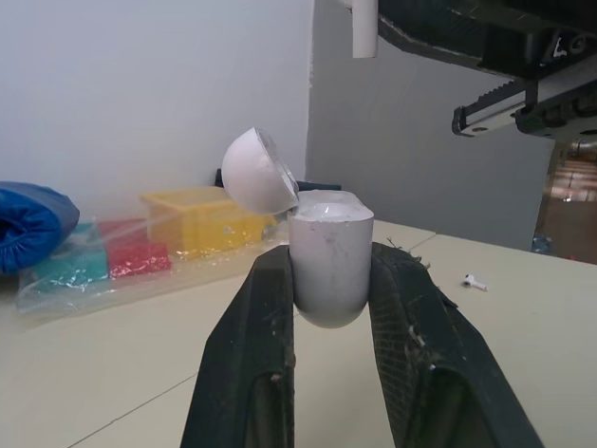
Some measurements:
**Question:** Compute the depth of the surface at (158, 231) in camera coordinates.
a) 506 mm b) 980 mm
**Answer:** a) 506 mm

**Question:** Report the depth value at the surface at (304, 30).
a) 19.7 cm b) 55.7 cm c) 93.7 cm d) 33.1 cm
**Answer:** c) 93.7 cm

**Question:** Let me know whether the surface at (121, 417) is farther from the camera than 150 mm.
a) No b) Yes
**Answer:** b) Yes

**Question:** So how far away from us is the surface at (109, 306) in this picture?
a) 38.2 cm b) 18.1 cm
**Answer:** a) 38.2 cm

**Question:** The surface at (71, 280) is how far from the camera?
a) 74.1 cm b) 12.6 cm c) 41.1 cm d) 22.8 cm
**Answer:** c) 41.1 cm

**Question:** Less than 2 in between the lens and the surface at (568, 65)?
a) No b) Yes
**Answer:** a) No

